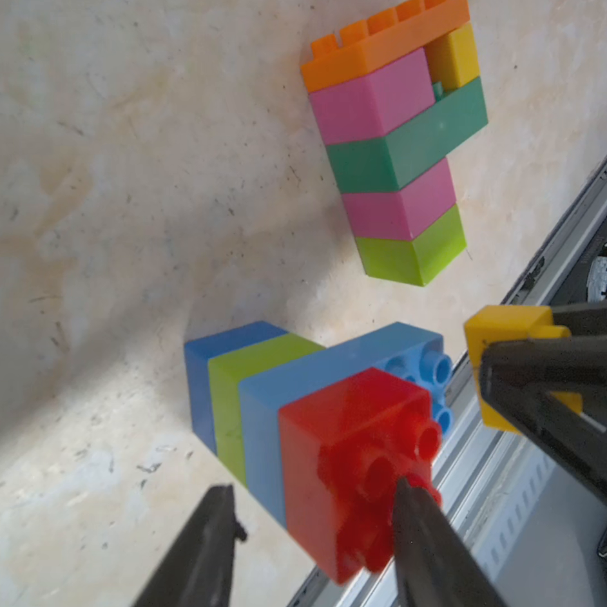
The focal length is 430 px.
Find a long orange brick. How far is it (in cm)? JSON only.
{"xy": [401, 28], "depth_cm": 14.1}
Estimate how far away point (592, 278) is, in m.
0.31
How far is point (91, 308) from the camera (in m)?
0.12
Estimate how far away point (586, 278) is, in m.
0.31
